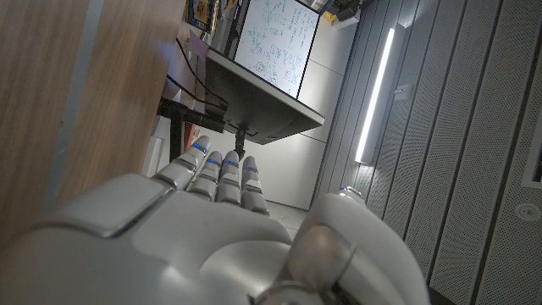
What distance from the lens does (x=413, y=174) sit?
4.474ft

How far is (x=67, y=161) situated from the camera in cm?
20.9

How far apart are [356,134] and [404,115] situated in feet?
1.620

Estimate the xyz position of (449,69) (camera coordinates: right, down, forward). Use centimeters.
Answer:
(129.1, -57.7, 133.2)

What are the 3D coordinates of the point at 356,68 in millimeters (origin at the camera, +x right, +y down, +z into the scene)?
(1102, -1019, 2328)

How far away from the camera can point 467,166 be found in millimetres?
1092

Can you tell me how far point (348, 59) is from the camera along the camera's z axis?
251.5 centimetres

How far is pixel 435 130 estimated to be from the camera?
130.7 centimetres

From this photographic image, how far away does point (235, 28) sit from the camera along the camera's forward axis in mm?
1917

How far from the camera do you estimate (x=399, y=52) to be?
1.780 metres

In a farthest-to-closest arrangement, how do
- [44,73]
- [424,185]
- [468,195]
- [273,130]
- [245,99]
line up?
[424,185]
[468,195]
[273,130]
[245,99]
[44,73]

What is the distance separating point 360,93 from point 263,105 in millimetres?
1958

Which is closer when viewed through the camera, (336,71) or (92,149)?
(92,149)

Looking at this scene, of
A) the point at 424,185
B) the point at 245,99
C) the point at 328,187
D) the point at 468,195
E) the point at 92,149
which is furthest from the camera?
the point at 328,187

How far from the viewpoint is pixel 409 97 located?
5.133 feet

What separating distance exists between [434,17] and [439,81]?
0.597 m

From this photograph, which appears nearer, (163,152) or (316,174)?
(163,152)

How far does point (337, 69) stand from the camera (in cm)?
248.5

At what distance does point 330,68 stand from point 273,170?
145.1 centimetres

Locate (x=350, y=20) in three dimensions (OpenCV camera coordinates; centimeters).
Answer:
(103.9, -157.9, 235.3)

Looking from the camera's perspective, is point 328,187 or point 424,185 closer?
point 424,185

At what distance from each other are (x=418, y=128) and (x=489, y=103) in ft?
1.237

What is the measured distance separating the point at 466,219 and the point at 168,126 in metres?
1.538
